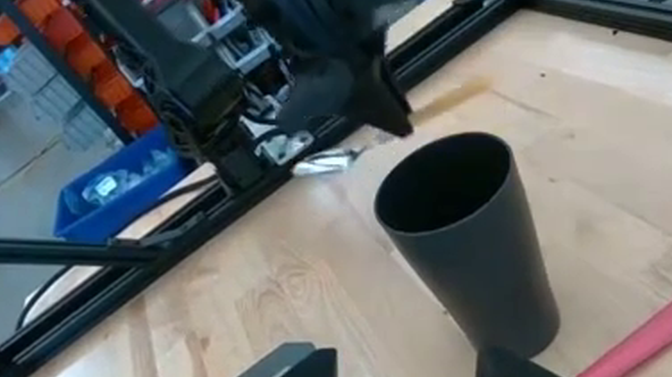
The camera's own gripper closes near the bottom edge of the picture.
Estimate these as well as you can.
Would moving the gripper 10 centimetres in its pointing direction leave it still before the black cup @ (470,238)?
yes

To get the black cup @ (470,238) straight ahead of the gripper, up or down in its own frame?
down

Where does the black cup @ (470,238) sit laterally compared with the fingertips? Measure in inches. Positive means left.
-1.9

